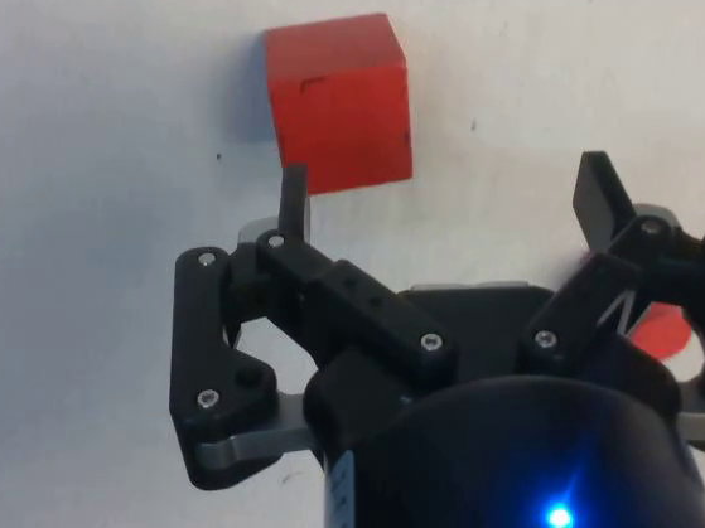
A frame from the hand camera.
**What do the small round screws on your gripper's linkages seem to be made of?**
Shiny metal

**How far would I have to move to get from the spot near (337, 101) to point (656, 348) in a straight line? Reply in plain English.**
It comes to 18.9 cm.

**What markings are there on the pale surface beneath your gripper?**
A few small dark specks

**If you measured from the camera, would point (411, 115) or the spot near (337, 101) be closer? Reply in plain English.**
The nearer one is the spot near (337, 101).

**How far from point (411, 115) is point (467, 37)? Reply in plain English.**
Around 3.9 cm.

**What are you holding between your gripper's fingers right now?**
You aren't holding anything; your fingers are open with nothing between them.

